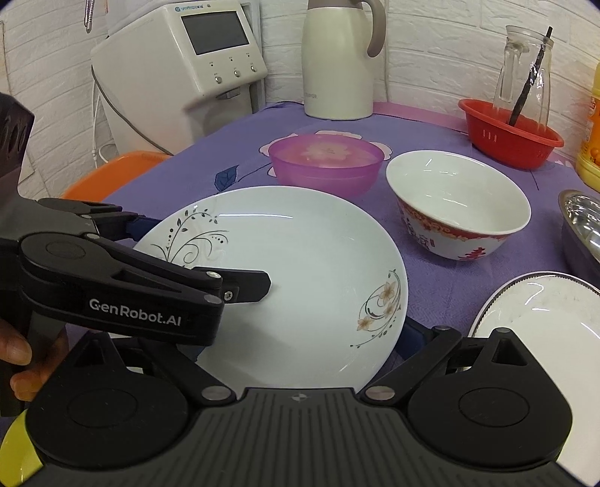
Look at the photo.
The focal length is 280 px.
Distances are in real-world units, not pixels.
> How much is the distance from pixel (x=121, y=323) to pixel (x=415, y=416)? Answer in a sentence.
The vector from pixel (x=121, y=323) to pixel (x=415, y=416) has a length of 8.5 cm.
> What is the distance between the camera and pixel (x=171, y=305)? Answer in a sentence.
From the lens, pixel (x=171, y=305) is about 8.2 cm away.
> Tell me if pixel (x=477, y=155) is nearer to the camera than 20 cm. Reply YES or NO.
NO
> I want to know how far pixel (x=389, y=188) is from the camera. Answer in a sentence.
Pixel (x=389, y=188) lies at roughly 26.4 cm from the camera.
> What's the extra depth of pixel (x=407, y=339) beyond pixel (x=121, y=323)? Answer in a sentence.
Measured from the camera, pixel (x=407, y=339) sits behind pixel (x=121, y=323) by 2.9 cm.
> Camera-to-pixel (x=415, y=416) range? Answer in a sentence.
Relative to the camera, pixel (x=415, y=416) sits at a depth of 4.6 cm.
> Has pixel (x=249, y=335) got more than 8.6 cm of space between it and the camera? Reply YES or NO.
YES
